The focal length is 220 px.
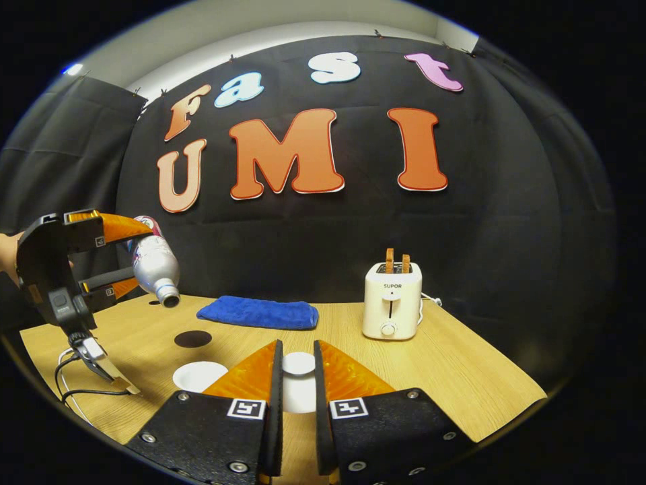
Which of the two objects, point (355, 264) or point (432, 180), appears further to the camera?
point (355, 264)

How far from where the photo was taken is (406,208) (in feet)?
1.710

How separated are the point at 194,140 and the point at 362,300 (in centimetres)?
89.7

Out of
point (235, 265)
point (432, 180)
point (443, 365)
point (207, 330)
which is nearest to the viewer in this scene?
point (443, 365)

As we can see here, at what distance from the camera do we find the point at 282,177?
1.887 feet

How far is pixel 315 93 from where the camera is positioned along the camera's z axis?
1.721 feet

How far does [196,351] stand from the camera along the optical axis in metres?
0.315

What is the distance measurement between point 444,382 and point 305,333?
0.322 metres

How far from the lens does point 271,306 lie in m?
0.553

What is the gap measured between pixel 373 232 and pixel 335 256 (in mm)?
126

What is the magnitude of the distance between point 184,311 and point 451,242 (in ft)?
2.654

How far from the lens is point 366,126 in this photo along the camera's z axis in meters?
0.501

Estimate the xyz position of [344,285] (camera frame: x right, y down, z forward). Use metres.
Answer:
(0.065, 0.141, 0.604)

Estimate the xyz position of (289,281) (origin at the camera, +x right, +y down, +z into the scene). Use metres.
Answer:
(-0.100, 0.131, 0.621)

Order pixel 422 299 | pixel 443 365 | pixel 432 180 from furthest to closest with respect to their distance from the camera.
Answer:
1. pixel 422 299
2. pixel 432 180
3. pixel 443 365

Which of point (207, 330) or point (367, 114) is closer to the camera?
point (207, 330)

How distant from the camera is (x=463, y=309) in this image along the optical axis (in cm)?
51.8

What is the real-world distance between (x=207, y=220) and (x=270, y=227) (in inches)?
9.39

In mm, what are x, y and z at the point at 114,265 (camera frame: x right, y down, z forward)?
(-1037, 127, 676)

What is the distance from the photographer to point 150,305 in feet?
1.733

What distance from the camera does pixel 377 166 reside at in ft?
1.690

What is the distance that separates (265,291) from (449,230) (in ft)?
1.896

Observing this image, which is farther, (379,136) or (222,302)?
(222,302)
